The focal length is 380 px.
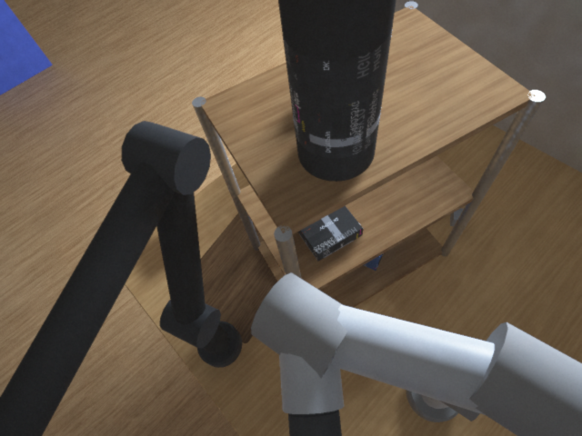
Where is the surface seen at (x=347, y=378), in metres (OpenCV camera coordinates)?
(0.108, 0.304, 0.724)

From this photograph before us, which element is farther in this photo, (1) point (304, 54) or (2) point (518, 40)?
(2) point (518, 40)

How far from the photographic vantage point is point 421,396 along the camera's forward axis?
66.6 cm

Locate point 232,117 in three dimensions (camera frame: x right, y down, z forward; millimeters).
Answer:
(-74, -127, 483)

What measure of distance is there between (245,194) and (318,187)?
0.944ft

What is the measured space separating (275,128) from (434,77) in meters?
0.212

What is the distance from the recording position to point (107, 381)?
1.666 meters

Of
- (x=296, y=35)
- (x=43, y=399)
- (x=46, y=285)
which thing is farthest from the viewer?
(x=46, y=285)

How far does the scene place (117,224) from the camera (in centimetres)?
37.9

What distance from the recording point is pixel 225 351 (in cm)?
73.5

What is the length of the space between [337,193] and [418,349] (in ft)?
0.582

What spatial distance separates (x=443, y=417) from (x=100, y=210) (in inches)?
79.77

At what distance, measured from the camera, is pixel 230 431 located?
1.524 m

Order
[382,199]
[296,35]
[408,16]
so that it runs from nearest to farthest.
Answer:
[296,35] → [408,16] → [382,199]

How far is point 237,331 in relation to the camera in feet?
2.502

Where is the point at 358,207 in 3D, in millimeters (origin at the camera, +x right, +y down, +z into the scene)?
(114, -18, 647)

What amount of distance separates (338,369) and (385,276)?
19.31 inches

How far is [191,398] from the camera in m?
1.600

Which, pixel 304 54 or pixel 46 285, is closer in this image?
pixel 304 54

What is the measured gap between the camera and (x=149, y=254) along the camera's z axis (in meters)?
0.901

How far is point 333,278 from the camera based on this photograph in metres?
0.588

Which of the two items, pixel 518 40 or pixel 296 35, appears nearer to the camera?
pixel 296 35

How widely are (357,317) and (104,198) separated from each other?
2.169 metres
